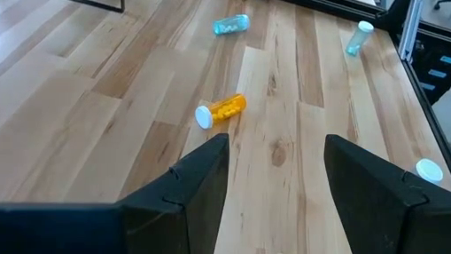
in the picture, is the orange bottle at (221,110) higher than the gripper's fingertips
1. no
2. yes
2
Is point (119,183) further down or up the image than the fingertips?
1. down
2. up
1
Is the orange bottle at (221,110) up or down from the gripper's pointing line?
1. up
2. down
2
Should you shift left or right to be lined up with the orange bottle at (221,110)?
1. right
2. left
2
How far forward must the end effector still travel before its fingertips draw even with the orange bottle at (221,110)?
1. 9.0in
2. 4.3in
1
